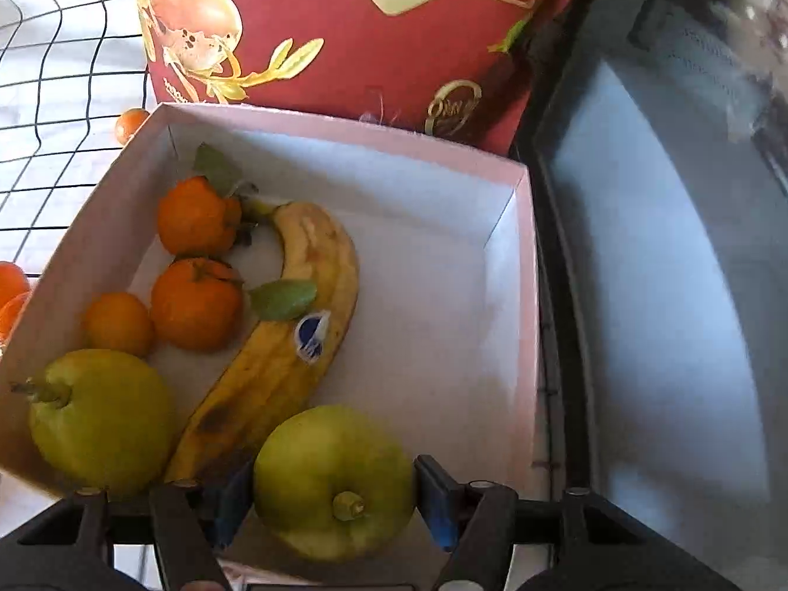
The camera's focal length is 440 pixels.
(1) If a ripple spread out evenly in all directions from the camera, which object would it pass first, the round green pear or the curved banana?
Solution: the round green pear
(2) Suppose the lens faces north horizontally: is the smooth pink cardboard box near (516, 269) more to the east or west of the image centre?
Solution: east
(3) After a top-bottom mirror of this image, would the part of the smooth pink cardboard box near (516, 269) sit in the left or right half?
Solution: right
